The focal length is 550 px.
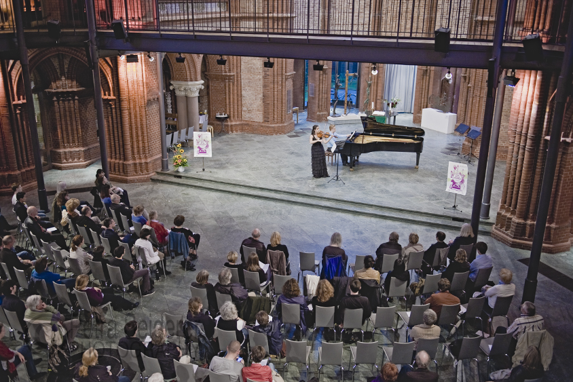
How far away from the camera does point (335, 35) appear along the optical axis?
1141cm

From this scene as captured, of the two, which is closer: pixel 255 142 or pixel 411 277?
pixel 411 277

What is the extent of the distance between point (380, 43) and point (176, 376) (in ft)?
23.5

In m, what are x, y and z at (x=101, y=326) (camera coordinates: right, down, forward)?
(-2.99, 2.18, 8.88)

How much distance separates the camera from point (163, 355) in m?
6.93

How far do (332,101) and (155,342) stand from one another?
2255 centimetres

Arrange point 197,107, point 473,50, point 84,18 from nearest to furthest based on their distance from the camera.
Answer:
point 473,50 → point 84,18 → point 197,107

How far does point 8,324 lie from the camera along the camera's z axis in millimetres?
8273

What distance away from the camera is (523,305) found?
7.53 metres

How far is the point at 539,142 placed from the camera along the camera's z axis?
1126 cm

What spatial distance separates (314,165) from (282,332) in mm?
7826

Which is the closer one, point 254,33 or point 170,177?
point 254,33

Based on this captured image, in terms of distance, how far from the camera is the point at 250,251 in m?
9.84

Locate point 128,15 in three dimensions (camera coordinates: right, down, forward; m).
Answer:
(-4.30, -4.79, 14.97)

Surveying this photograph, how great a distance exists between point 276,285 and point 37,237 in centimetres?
476

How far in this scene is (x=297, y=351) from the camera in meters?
7.18

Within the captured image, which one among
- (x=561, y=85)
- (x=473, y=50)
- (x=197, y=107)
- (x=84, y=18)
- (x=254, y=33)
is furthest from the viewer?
(x=197, y=107)

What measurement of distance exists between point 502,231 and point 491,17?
28.4ft

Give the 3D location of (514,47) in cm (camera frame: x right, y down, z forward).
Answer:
(414, -260, 998)

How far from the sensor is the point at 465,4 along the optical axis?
66.2ft

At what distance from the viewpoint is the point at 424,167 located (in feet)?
55.4

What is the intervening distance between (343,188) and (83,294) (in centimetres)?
835

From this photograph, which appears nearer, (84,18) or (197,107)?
(84,18)
